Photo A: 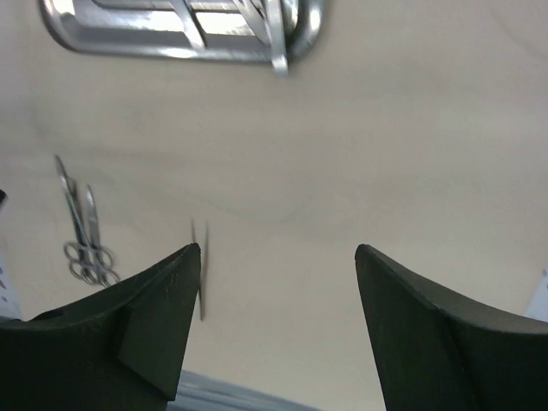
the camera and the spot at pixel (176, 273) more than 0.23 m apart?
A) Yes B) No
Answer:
B)
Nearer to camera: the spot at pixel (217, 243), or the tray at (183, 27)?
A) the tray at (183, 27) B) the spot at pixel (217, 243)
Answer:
A)
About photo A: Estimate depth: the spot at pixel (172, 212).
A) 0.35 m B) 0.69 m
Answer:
A)
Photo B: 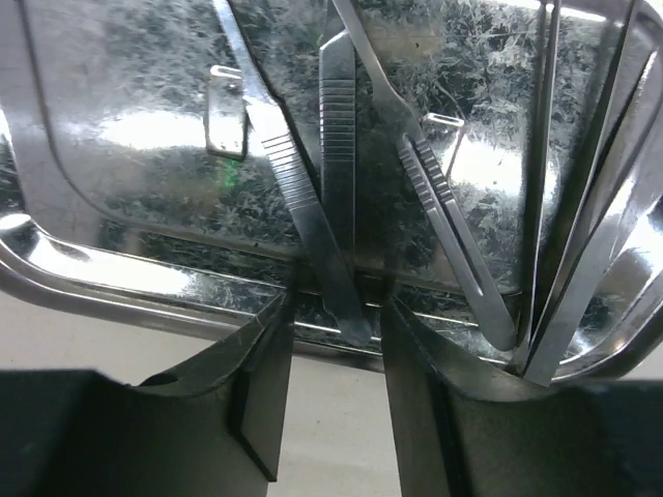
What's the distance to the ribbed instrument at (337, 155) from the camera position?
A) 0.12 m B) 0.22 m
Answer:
A)
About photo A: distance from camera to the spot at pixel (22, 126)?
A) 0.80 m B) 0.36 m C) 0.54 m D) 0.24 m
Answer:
B)
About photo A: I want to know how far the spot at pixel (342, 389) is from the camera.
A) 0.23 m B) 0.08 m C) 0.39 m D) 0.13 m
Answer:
C)
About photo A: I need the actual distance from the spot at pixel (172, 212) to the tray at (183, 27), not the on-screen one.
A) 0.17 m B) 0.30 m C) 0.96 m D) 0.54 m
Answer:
A)
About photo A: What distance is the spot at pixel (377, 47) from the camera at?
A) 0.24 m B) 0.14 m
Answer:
A)
